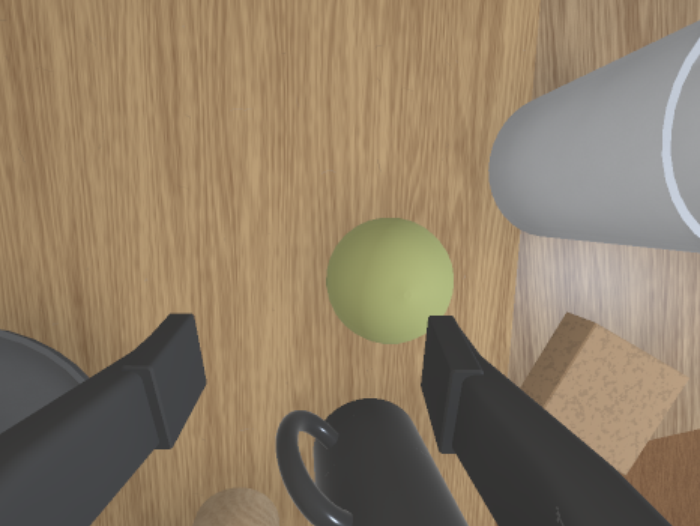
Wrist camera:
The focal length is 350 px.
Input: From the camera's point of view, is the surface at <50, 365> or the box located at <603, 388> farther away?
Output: box located at <603, 388>
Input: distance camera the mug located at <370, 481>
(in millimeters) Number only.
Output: 149
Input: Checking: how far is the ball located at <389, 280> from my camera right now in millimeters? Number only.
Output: 140
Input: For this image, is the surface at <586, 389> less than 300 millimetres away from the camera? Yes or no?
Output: yes
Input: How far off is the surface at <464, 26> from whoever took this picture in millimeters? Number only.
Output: 188
